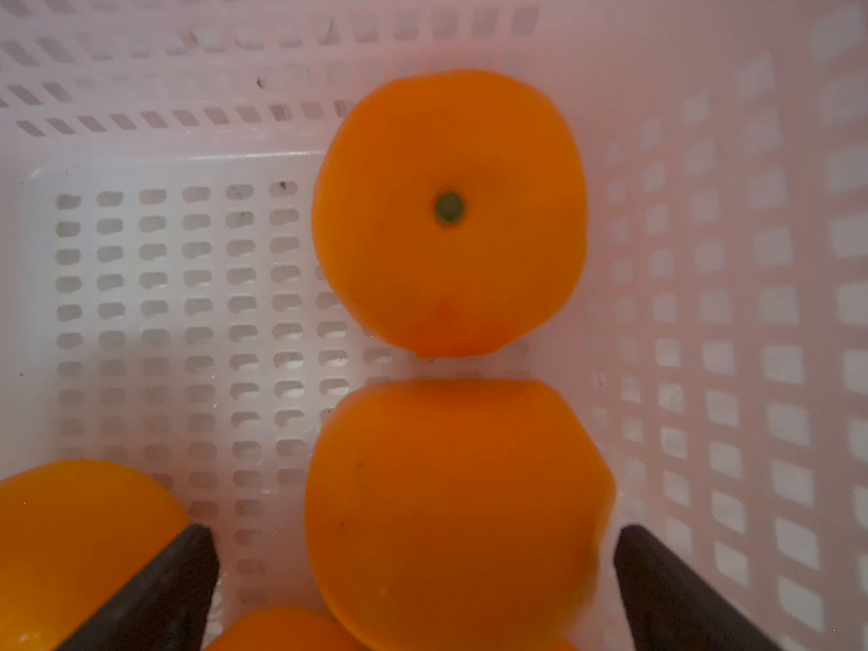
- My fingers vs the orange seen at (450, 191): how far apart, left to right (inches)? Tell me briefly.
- Probably 0.3 inches right.
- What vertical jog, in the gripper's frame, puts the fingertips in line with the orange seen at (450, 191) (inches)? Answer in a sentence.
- In the gripper's own frame, the vertical correction needed to align with the orange seen at (450, 191) is 2.4 inches up.
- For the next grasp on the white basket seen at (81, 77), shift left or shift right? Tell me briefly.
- Looks like left.
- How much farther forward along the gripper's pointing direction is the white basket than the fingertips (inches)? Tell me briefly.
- 3.2 inches forward.
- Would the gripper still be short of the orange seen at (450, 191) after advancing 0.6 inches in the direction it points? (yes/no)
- yes
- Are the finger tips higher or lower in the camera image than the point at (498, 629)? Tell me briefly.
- The finger tips are higher in the camera image.
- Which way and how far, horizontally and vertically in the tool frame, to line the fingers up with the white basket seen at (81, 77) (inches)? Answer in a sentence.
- The gripper should go 3.9 inches left and 3.3 inches up.
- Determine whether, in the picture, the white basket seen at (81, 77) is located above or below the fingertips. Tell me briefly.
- In the picture, the white basket seen at (81, 77) is above the fingertips.
